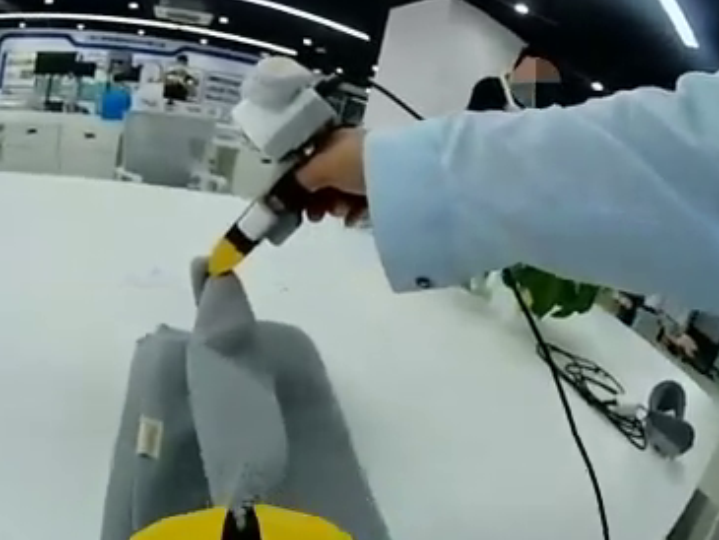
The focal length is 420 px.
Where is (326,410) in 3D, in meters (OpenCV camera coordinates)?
(-0.028, 0.128, 0.366)

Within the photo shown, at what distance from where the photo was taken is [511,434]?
461 mm

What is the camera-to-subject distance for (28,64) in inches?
184.01

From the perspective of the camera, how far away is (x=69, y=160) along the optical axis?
7.016 ft

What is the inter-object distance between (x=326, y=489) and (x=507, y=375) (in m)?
0.43

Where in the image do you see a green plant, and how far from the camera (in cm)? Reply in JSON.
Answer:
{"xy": [552, 290], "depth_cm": 75.9}

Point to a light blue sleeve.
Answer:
(609, 203)

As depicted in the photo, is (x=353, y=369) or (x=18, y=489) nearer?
(x=18, y=489)

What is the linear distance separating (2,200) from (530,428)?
1014 millimetres

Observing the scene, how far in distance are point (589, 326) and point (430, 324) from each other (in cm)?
80.5

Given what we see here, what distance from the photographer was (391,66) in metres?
3.86

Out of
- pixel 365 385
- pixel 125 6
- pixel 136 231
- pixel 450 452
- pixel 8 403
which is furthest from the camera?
pixel 125 6

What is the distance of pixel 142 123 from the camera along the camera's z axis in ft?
7.15

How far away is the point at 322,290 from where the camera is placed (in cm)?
67.9

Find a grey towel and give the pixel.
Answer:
(231, 408)

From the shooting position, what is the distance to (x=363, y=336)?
0.57 m

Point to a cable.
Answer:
(576,430)

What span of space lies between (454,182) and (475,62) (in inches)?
151.42

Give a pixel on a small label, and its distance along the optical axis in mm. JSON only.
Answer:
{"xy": [150, 438], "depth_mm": 257}

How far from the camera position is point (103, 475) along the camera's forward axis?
0.713 ft

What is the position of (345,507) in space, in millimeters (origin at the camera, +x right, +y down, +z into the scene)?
(-3, 170, 269)

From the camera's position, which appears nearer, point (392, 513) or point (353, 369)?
point (392, 513)
